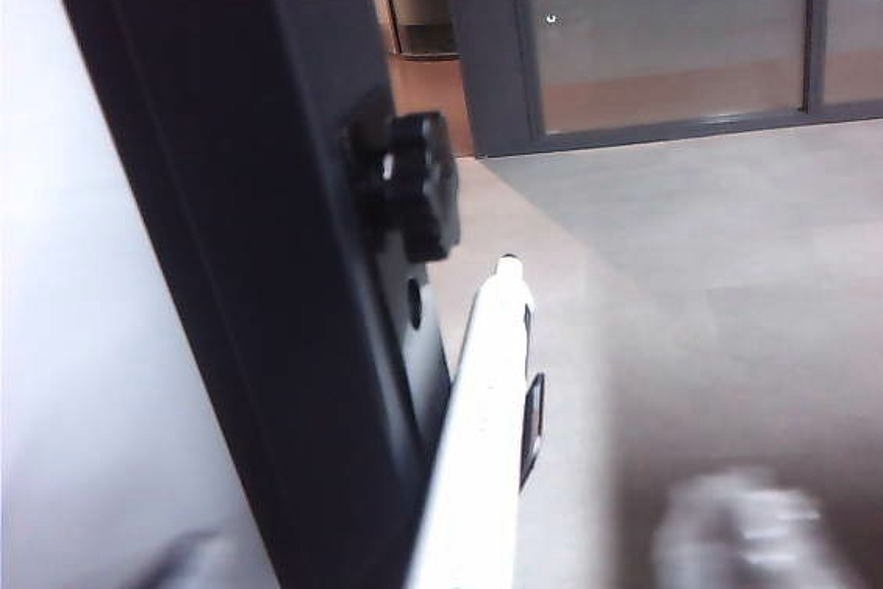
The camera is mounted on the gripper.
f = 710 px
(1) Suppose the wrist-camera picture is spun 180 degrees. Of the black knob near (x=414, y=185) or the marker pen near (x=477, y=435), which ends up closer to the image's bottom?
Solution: the black knob
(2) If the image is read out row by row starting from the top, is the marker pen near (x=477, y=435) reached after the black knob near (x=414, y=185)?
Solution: yes
